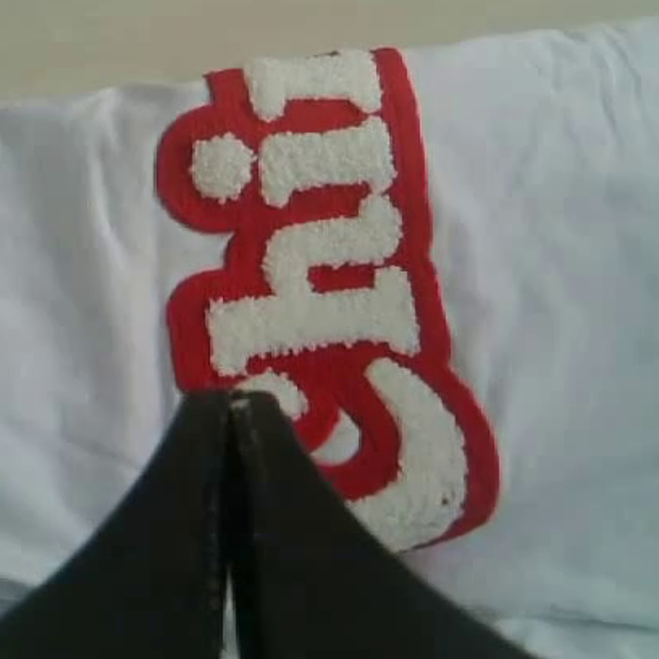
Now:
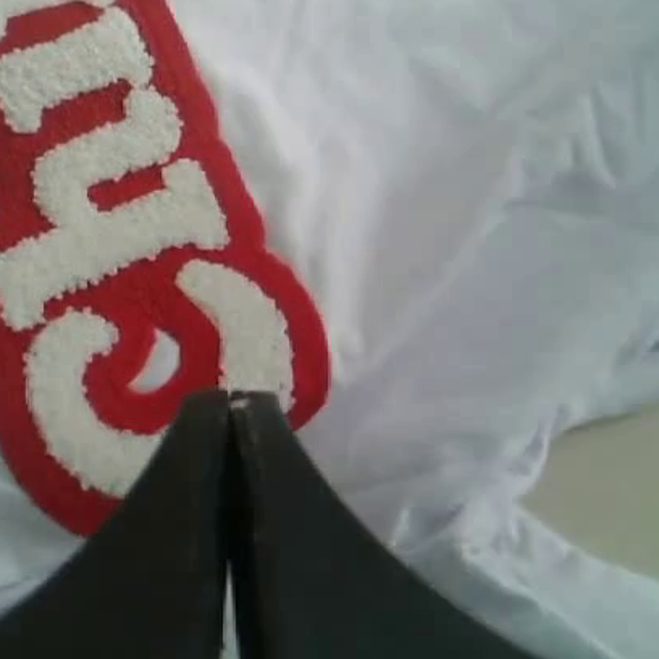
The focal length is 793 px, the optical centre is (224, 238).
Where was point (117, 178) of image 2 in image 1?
[335, 267]
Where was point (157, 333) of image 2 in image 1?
[341, 414]
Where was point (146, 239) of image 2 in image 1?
[347, 328]
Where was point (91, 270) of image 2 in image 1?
[294, 341]
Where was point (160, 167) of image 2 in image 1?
[374, 268]
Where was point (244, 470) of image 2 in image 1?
on the gripper
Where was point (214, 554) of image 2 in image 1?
on the gripper
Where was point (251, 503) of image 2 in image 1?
on the gripper
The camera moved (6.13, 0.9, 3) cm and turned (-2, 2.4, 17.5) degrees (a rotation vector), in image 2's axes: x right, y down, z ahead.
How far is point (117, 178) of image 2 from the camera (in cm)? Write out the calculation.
Match in image 1: (335, 267)
Lens distortion: small
Without the rotation = (335, 267) rotated by (2, -2.4, -17.5) degrees = (301, 210)
Shift in x = 301 - 117 = 184 px
Pixels from centre = 301 - 224 = 77 px
Depth = (focal length * move right - pixels from centre * move ahead) / shift = (793 * 6.13 - 77 * 3) / 184 = (4861.09 - 231) / 184 = 4630.09 / 184 = 25.2 cm
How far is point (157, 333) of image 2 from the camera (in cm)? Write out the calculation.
Match in image 1: (341, 414)
Lens distortion: small
Without the rotation = (341, 414) rotated by (2, -2.4, -17.5) degrees = (350, 347)
Shift in x = 350 - 157 = 193 px
Pixels from centre = 350 - 224 = 126 px
Depth = (focal length * move right - pixels from centre * move ahead) / shift = (793 * 6.13 - 126 * 3) / 193 = (4861.09 - 378) / 193 = 4483.09 / 193 = 23.2 cm
